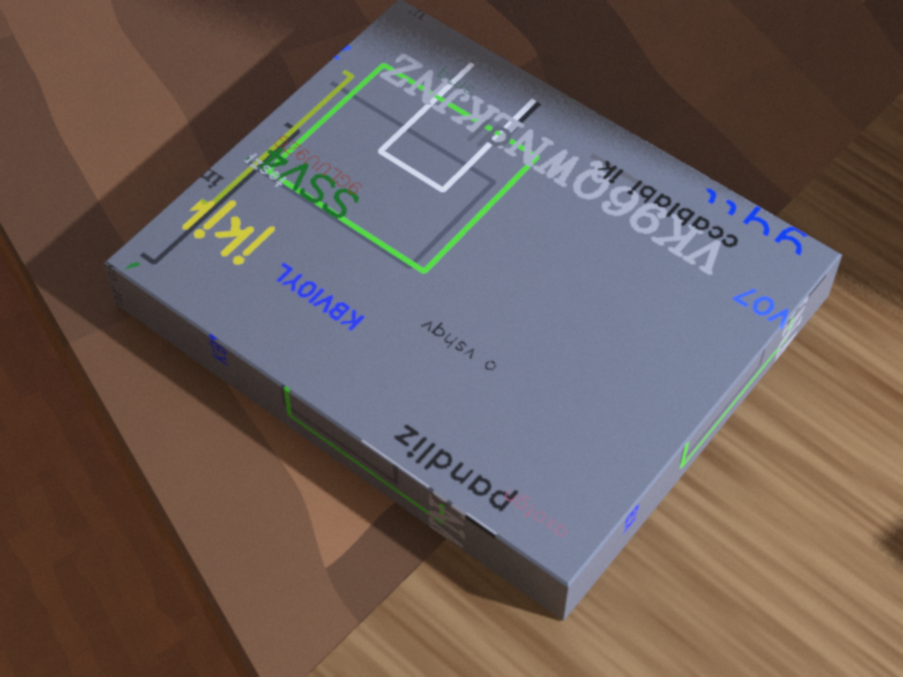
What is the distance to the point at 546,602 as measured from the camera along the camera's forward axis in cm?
50.6

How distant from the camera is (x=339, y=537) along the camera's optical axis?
52.3 centimetres

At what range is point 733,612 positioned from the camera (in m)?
0.510

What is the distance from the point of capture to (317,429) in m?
0.530

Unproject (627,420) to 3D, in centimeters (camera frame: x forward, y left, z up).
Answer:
(51.8, -5.3, -2.5)

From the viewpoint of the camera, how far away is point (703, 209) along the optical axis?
1.847 feet

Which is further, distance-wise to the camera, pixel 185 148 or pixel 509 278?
pixel 185 148

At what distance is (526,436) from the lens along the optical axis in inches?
20.27

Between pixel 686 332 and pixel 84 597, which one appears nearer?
pixel 686 332

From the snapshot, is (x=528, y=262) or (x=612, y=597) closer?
(x=612, y=597)

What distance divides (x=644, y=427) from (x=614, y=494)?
0.025 m

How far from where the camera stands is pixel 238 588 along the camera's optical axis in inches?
20.22

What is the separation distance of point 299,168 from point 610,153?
10.4cm

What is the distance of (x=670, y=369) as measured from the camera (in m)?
0.528

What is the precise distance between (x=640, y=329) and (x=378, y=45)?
0.478 ft

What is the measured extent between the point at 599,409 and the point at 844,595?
0.299 feet

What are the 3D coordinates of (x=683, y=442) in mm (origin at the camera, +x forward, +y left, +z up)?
(514, -69, -31)
